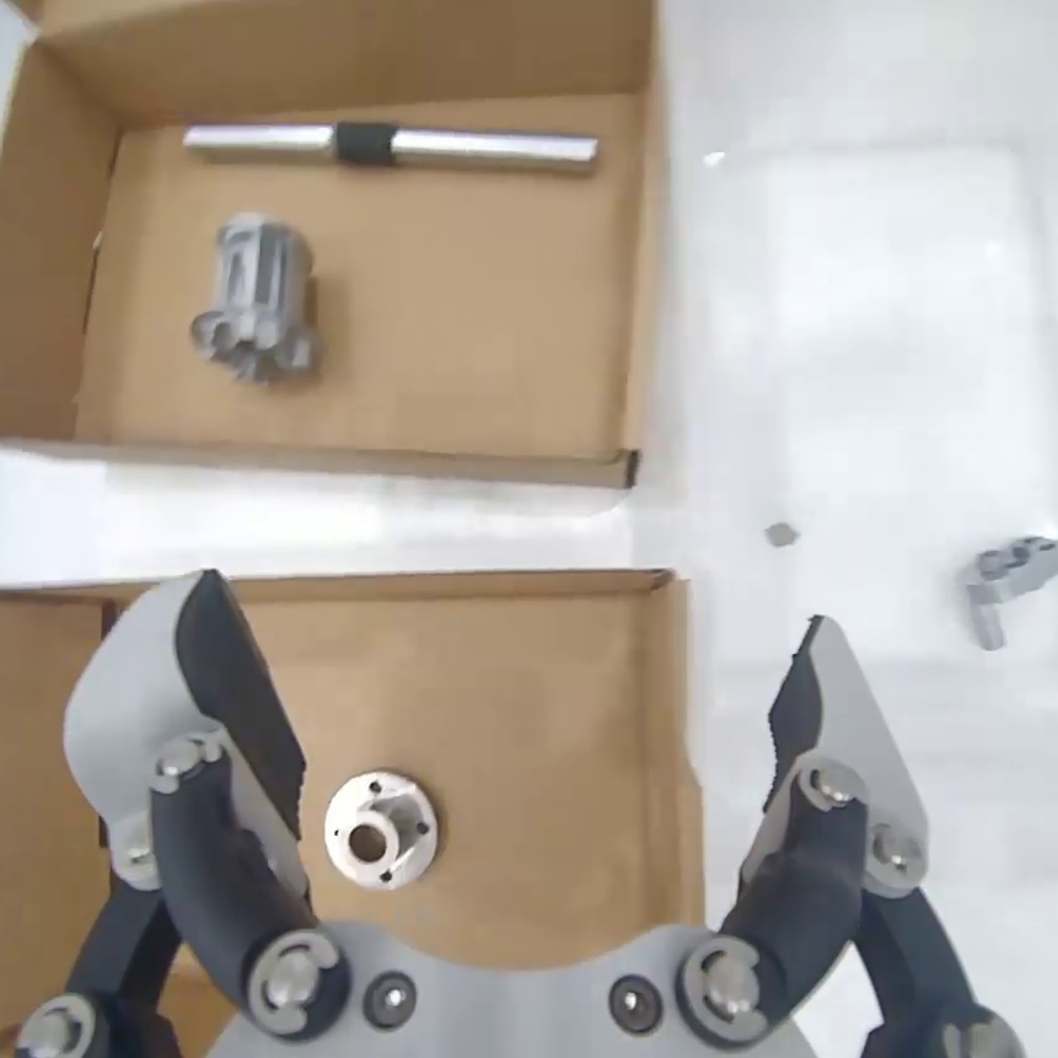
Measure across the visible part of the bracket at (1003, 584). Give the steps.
True span ≈ 4.5 cm
Edges: (970, 622), (1044, 537)
Span in pixels = √((1044 − 970)² + (622 − 537)²) = 113 px
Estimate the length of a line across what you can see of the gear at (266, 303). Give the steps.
True span ≈ 7.6 cm
Edges: (244, 380), (290, 226)
Span in pixels = √((290 − 244)² + (380 − 226)²) = 161 px
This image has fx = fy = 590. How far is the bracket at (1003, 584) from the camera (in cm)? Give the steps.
Distance from the camera = focal length × true span / span in pixels = 590 × 4.5 / 113 = 23.5 cm
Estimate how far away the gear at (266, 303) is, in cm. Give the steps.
Distance from the camera = focal length × true span / span in pixels = 590 × 7.6 / 161 = 27.9 cm
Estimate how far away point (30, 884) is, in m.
0.25
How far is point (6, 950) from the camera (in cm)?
24.0
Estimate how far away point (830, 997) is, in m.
0.25
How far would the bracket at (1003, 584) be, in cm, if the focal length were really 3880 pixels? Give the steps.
Distance from the camera = focal length × true span / span in pixels = 3880 × 4.5 / 113 = 154.5 cm
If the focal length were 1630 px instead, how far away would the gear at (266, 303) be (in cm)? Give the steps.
Distance from the camera = focal length × true span / span in pixels = 1630 × 7.6 / 161 = 76.9 cm
